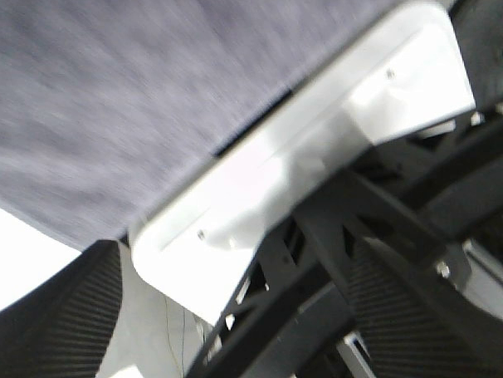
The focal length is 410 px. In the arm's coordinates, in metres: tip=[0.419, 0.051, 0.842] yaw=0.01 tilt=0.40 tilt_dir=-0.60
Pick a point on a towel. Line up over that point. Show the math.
Towel: pixel (139, 79)
Where the gripper would land: (164, 112)
Offset right in the picture ≈ -0.011 m
Offset up in the picture ≈ 0.019 m
Picture right, in the arm's axes = (cos(yaw), sin(yaw)) = (cos(0.01), sin(0.01)) = (1.000, 0.010)
Picture up, in the arm's axes = (-sin(yaw), cos(yaw)) = (-0.010, 1.000)
Move = offset right × picture right + offset up × picture up = -0.011 × (1.000, 0.010) + 0.019 × (-0.010, 1.000) = (-0.011, 0.019) m
New position = tip + move = (0.419, 0.051) + (-0.011, 0.019) = (0.408, 0.070) m
Distance to move = √((-0.011)² + 0.019²) = 0.022 m
Lined up before the move (within 0.02 m)? 0.022 ≥ 0.02, so no
